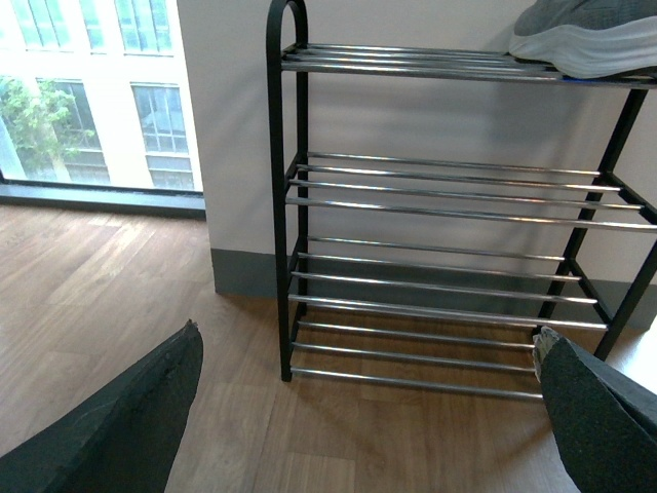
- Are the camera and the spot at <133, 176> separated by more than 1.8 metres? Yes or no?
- No
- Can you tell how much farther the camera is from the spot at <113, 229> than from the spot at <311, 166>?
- 0.60 metres
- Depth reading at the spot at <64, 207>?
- 1.33 metres
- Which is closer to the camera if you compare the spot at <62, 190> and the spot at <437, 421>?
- The spot at <437, 421>
